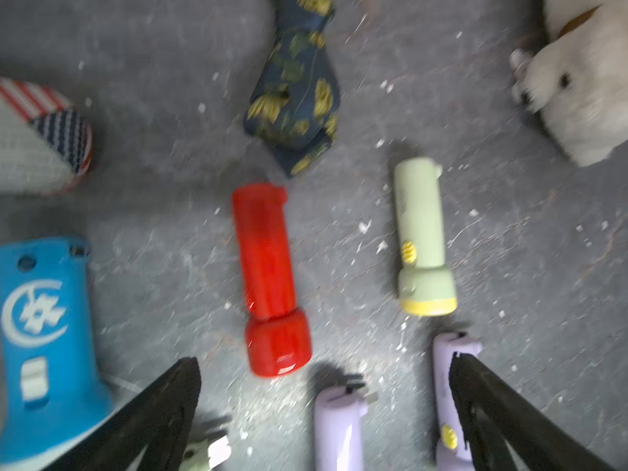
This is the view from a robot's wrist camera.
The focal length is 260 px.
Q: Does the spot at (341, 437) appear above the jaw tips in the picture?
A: No
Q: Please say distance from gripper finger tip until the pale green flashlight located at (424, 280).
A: Around 5.4 inches
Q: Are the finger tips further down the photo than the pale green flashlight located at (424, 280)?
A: Yes
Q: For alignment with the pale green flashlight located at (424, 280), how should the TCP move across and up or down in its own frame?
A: 3.1 inches to the right / 1.7 inches down
